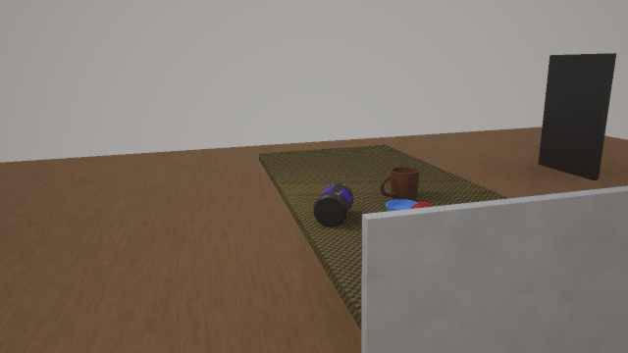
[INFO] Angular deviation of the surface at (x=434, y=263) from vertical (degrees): 0
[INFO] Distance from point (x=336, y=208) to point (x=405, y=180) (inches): 10
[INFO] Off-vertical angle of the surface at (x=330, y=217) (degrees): 0
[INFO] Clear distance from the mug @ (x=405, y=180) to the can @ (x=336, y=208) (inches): 4
